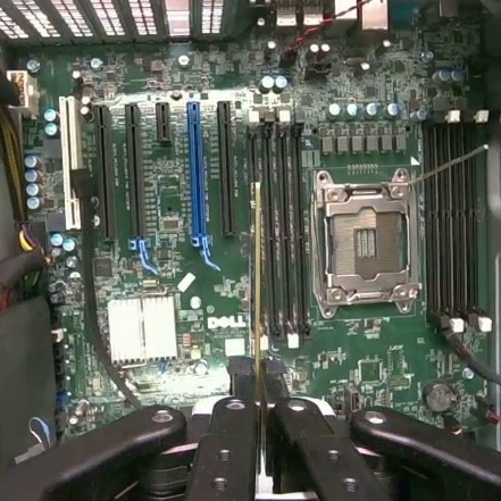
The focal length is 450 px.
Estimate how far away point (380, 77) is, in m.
0.31
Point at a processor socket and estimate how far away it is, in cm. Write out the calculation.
Location: (362, 223)
Edges: (362, 184), (368, 304)
Apparent size = √((368 - 362)² + (304 - 184)²) = 120 px
Real size ≈ 8.3 cm
Depth = focal length · real size / apparent size = 450 · 8.3 / 120 = 31.1 cm
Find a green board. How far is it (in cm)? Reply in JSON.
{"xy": [383, 350], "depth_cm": 31.9}
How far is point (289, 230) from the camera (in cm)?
30.9
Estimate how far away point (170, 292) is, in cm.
30.8
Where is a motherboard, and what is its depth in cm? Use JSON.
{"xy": [176, 126], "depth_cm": 30.4}
